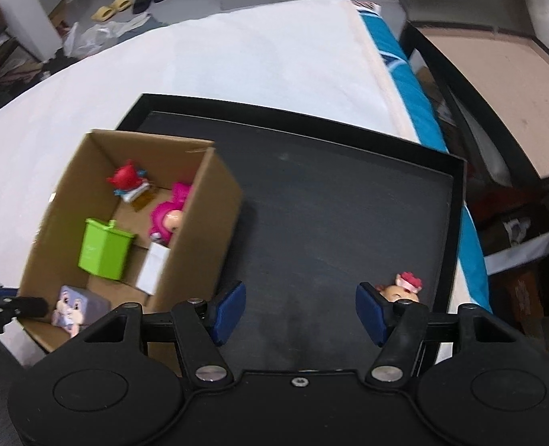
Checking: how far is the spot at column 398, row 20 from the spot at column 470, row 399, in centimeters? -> 156.2
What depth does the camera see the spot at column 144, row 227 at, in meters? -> 0.301
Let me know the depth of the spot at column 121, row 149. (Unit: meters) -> 0.259
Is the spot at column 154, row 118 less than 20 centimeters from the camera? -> no
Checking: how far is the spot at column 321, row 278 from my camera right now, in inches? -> 10.7
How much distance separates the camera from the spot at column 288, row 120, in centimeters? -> 31.4
